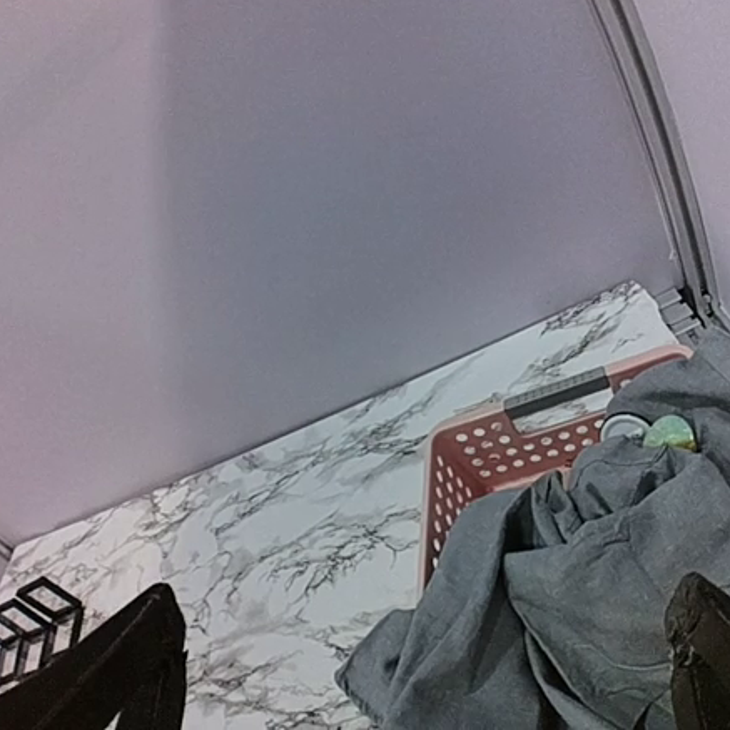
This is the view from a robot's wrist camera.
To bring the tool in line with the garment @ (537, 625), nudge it right.
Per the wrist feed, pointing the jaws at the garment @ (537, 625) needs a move down.
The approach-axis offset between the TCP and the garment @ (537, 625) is 126 mm.
